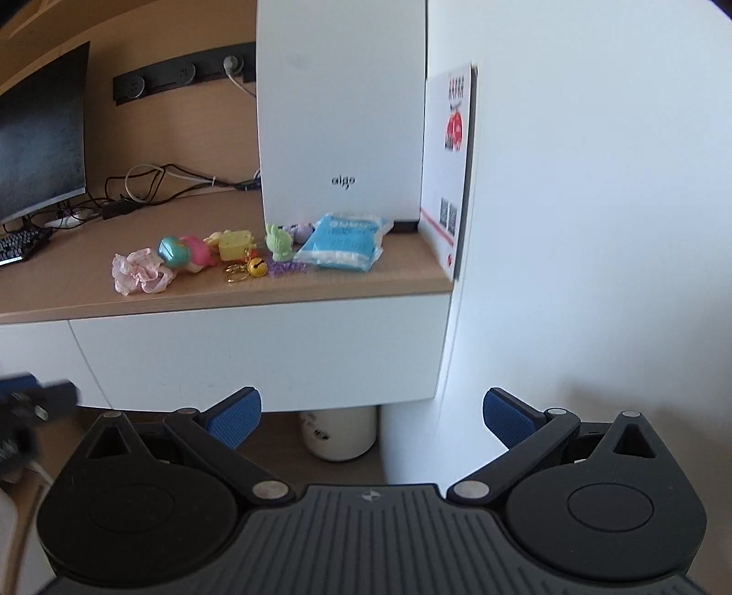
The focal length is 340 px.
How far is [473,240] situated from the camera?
0.958ft

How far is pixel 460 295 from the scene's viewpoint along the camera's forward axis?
0.33 meters

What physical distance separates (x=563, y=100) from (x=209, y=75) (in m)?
0.86

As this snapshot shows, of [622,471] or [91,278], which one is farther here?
[91,278]

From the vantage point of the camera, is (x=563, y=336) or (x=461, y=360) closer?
(x=563, y=336)

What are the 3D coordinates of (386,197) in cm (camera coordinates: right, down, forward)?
(1.8, -14.7, 43.1)

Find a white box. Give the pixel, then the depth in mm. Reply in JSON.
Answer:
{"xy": [341, 114], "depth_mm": 363}

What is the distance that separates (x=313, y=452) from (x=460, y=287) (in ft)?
3.21

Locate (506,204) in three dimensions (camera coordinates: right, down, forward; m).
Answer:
(0.098, -0.077, 0.228)

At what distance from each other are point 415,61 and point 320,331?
0.34 metres

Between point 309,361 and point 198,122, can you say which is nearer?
point 309,361

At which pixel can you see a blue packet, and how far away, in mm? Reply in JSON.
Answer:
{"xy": [343, 240], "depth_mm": 336}

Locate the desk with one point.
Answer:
(60, 293)

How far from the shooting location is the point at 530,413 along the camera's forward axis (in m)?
0.09

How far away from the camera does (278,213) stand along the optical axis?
1.380 feet

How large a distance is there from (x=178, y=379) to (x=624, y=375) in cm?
43.4

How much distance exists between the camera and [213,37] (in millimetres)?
578

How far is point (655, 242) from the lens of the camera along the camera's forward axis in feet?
0.33

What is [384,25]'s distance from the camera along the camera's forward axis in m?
0.30

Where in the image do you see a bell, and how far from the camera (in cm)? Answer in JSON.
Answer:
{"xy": [256, 268], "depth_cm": 33.8}

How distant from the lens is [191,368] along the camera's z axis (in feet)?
1.17

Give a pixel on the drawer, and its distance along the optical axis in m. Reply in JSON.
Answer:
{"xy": [256, 352], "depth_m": 0.354}
